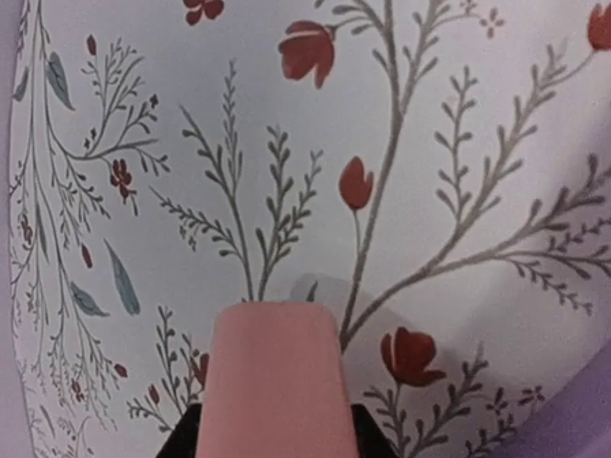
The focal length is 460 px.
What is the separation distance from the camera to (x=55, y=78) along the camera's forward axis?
17.3 cm

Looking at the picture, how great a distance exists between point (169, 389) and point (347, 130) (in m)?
0.12

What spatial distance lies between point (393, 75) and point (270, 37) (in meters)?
0.03

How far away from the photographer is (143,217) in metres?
0.15

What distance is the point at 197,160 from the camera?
129mm

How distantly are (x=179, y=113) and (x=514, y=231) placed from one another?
9.6cm

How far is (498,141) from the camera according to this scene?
0.08 m

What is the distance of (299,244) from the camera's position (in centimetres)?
11.4

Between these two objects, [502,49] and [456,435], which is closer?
[502,49]

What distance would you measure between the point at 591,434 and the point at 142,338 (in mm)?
151

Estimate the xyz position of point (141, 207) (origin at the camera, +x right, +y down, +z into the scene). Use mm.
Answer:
(-55, -7, 151)

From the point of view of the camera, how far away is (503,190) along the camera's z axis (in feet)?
0.27

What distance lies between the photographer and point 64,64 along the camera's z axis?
166 mm

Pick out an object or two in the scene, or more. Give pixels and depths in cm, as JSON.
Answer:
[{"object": "pink block", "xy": [277, 413], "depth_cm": 7.0}]

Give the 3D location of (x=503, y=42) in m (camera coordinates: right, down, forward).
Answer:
(0.037, -0.034, 0.076)

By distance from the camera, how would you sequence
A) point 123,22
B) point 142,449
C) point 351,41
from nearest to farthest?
1. point 351,41
2. point 123,22
3. point 142,449

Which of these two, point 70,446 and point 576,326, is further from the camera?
point 70,446

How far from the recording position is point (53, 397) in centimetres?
25.7
